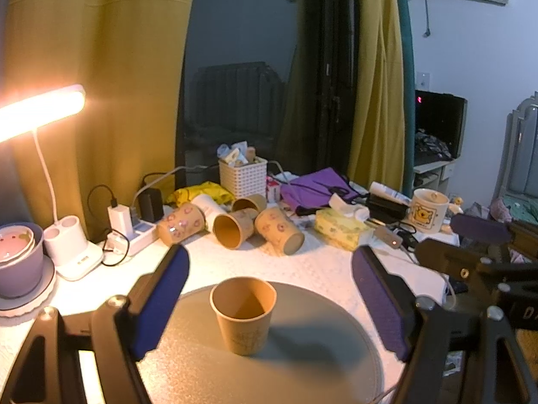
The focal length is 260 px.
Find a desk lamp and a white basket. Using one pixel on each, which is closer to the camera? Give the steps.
Desk lamp: at (73, 255), depth ≈ 37.7 cm
White basket: at (242, 181), depth ≈ 64.3 cm
Comparison: 37.7 < 64.3
Answer: desk lamp
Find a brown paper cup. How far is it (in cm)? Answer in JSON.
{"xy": [242, 304], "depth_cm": 30.3}
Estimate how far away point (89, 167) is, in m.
0.426
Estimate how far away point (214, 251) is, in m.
0.491
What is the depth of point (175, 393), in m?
0.205
